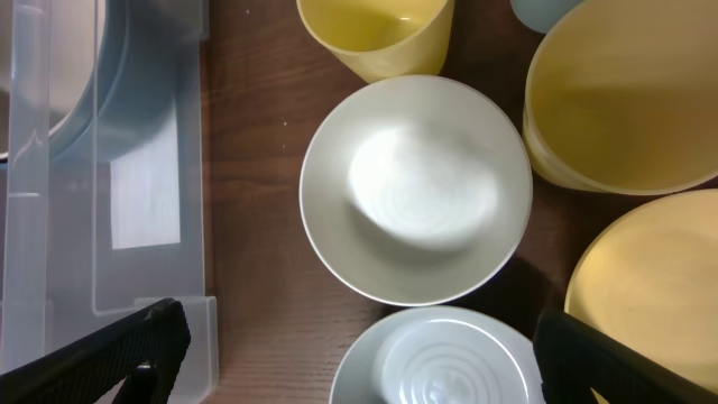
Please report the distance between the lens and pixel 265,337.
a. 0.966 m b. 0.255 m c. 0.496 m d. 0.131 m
b. 0.255 m
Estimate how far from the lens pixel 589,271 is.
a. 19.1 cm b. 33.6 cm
a. 19.1 cm
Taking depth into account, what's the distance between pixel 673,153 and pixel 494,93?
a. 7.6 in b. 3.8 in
b. 3.8 in
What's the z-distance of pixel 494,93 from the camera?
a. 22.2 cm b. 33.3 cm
a. 22.2 cm
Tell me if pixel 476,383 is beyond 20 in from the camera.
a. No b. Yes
a. No
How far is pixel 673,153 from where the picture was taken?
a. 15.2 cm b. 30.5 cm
a. 15.2 cm
